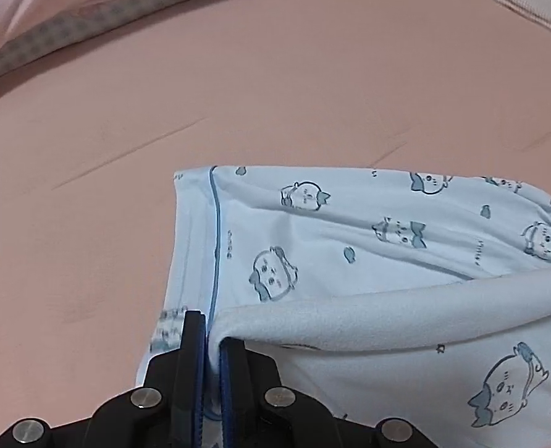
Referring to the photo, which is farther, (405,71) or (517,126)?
(405,71)

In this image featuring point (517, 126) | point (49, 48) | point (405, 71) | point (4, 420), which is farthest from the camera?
point (49, 48)

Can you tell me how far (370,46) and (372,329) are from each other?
1.185 ft

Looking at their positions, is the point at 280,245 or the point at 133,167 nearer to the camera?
the point at 280,245

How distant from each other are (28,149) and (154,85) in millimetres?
170

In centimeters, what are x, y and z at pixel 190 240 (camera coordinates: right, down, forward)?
(-6.1, 1.2, 26.9)

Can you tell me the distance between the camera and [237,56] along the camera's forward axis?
1.337 feet

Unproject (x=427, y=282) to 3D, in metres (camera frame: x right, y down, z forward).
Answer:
(0.097, 0.036, 0.226)

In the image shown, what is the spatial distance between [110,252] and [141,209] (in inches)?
1.76

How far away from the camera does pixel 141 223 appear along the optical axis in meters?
0.289

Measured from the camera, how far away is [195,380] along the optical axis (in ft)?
0.264

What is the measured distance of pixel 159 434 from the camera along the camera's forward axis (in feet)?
0.219

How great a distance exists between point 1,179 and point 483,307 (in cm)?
45.8

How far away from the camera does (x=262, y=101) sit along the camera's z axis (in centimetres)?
35.5

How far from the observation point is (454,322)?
0.450ft

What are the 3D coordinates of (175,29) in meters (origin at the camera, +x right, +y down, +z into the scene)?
(-0.133, -0.276, 0.472)

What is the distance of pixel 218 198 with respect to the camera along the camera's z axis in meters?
0.278

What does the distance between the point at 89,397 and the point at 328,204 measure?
0.687 ft

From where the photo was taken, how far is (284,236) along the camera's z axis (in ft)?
0.830

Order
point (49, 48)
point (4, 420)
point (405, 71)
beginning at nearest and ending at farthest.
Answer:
point (4, 420)
point (405, 71)
point (49, 48)

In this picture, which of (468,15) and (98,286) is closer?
(98,286)

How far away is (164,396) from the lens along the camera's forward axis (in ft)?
0.244

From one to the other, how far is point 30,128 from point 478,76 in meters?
0.534
